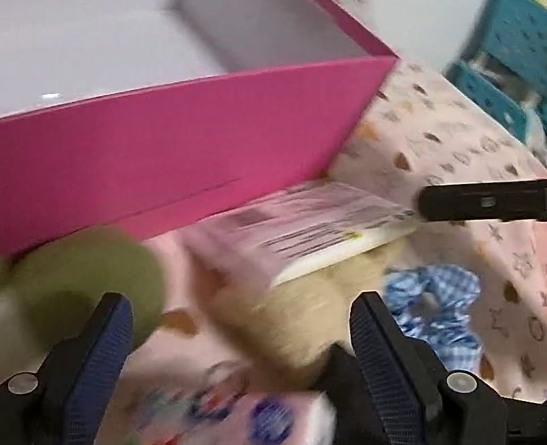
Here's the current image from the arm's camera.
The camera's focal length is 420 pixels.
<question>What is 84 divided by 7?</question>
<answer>12</answer>
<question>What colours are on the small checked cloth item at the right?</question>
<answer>Blue and white</answer>
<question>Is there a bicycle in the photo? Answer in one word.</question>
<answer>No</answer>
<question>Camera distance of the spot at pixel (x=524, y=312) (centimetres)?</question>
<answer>28.1 cm</answer>
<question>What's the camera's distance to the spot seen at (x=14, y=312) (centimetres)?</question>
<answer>12.3 cm</answer>
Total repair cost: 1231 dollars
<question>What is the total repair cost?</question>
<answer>The total repair cost is 1231 dollars.</answer>
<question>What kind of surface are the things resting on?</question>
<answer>They are on a pale pink fabric with a small printed pattern that includes stars.</answer>
